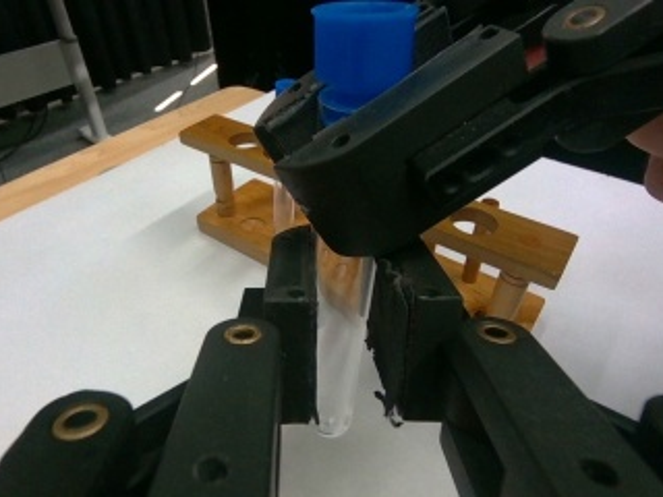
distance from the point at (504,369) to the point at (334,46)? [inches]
roughly 2.0 in
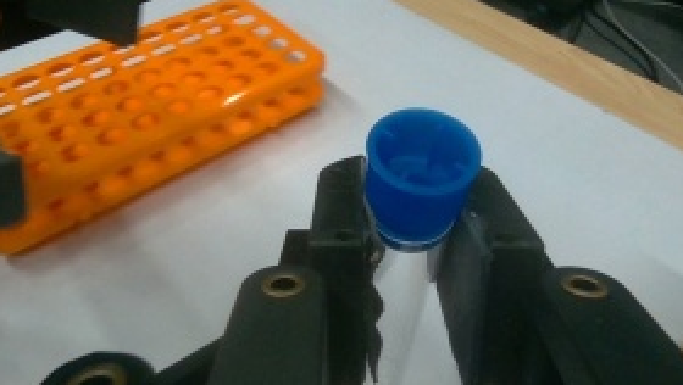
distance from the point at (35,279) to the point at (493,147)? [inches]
roughly 12.0 in
